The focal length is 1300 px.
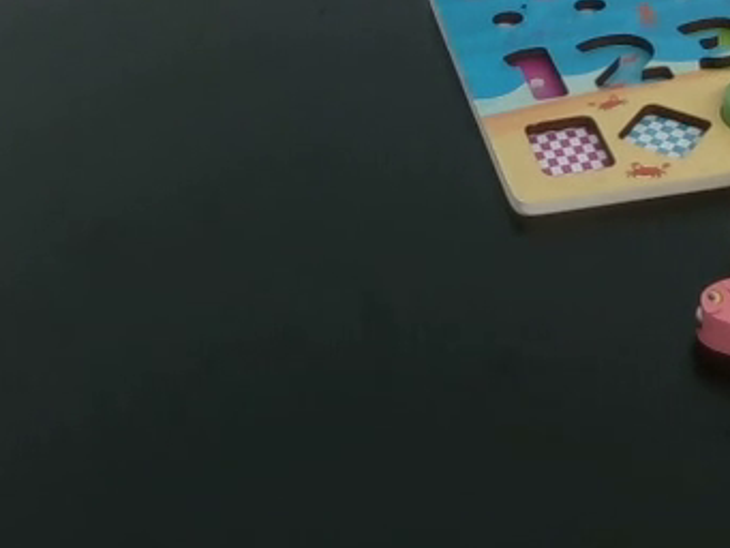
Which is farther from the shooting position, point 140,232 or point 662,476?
point 140,232

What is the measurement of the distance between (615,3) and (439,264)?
0.596 ft

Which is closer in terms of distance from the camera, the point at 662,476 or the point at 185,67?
the point at 662,476

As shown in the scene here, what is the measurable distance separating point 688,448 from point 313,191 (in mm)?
171

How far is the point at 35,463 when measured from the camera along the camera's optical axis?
14.20 inches

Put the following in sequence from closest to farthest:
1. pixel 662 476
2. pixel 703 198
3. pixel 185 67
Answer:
pixel 662 476, pixel 703 198, pixel 185 67

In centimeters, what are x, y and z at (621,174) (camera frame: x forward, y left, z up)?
(44.8, -8.6, 3.3)

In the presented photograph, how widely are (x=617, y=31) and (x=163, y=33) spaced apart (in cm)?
19.4

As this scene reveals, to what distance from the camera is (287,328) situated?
40.2 cm

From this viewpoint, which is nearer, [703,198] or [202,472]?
[202,472]

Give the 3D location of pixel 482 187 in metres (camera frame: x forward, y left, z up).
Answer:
(0.457, -0.040, 0.030)

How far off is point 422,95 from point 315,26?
8.0 cm

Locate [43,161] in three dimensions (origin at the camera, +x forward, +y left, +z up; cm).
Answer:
(49.6, 12.3, 4.3)

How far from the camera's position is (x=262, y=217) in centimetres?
45.3

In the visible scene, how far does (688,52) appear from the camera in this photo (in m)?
0.510

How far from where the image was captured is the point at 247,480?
35.0cm

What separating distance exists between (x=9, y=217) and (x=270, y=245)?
10.1 centimetres

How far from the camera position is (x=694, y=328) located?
1.271ft

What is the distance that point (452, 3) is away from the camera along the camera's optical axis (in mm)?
565

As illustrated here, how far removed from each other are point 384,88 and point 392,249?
0.359 ft

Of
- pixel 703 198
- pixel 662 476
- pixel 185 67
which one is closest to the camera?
pixel 662 476

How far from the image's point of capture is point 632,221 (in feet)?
1.419

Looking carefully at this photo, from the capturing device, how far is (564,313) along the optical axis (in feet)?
1.306
